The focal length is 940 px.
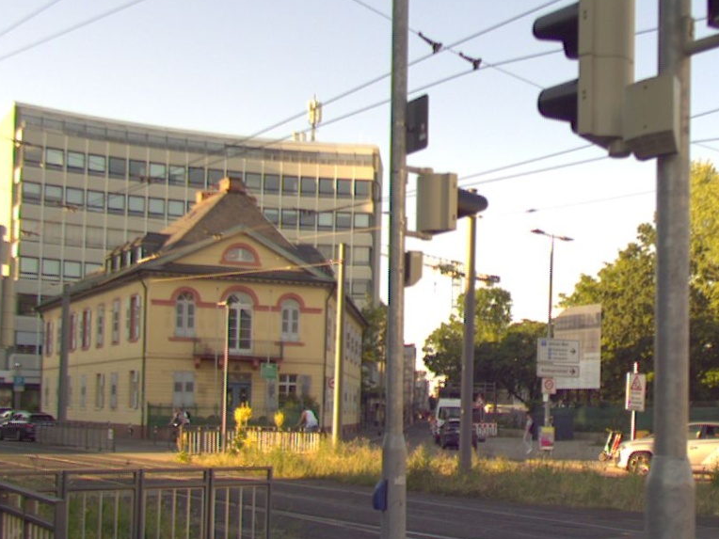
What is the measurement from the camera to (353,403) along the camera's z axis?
73.0 m

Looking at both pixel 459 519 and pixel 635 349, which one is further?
pixel 635 349

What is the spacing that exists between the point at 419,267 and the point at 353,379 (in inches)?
2636

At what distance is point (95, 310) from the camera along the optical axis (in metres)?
62.1

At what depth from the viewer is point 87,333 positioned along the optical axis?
62.7 meters

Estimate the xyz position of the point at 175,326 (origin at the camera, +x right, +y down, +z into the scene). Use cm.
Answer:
(-981, 312, 5254)

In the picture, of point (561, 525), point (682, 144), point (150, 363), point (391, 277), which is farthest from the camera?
point (150, 363)

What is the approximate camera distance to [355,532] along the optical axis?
12.4 metres

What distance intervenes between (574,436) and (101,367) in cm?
3071

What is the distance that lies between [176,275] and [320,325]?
8211 millimetres

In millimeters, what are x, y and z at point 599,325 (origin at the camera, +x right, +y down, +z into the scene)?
(17314, 3850, 66419)

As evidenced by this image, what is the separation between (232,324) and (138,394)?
7891 millimetres

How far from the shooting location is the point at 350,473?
23.3 metres

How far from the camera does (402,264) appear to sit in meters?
6.01

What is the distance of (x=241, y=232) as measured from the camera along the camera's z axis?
175 ft

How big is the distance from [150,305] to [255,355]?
6055 millimetres

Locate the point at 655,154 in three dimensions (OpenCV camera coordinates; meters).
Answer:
(0.92, -0.35, 2.87)

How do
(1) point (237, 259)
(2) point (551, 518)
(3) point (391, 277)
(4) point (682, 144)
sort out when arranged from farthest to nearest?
(1) point (237, 259) → (2) point (551, 518) → (3) point (391, 277) → (4) point (682, 144)

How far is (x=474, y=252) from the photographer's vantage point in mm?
21075

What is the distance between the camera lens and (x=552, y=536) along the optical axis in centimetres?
1177

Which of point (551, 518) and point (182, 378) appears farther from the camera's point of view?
point (182, 378)

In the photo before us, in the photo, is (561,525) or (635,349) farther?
(635,349)

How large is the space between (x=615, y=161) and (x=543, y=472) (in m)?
18.6
